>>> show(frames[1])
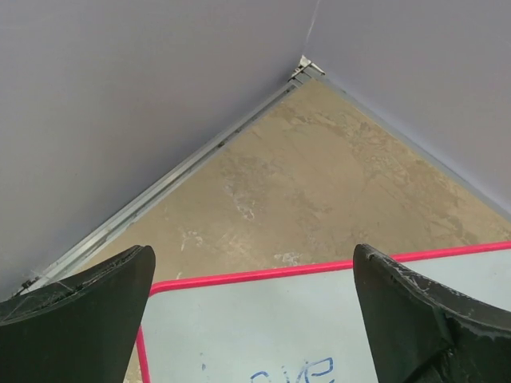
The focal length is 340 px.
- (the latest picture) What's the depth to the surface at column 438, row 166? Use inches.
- About 25.5 inches.
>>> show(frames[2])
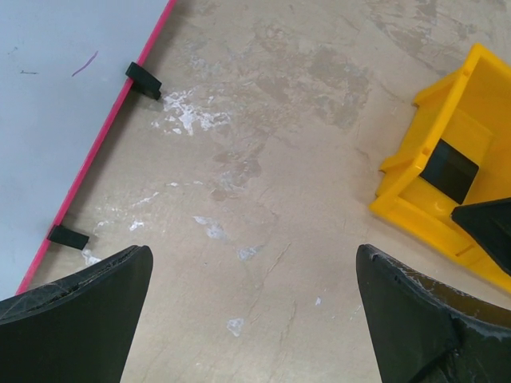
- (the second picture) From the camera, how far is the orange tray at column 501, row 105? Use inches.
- About 14.0 inches.
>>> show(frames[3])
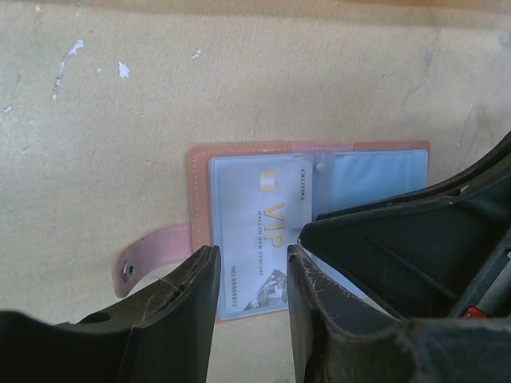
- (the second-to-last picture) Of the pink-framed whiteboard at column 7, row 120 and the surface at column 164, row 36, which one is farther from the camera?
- The surface at column 164, row 36.
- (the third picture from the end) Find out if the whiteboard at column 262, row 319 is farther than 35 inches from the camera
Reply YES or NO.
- NO.
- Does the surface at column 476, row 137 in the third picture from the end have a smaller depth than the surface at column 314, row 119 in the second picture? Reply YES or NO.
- NO.
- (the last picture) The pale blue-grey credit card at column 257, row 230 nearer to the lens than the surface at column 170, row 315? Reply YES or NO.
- NO.
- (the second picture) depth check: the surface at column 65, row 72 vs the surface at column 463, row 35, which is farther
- The surface at column 463, row 35.
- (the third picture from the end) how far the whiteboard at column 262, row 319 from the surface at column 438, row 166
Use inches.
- About 18.6 inches.
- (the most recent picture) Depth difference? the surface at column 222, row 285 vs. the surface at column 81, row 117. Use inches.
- About 1.4 inches.
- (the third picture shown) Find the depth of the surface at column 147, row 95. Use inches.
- About 6.9 inches.
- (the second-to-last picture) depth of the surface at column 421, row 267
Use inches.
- About 14.2 inches.
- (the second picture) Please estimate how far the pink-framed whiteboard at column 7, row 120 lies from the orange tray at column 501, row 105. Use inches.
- About 17.9 inches.
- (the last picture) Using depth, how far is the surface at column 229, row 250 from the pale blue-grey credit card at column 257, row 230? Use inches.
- About 0.8 inches.
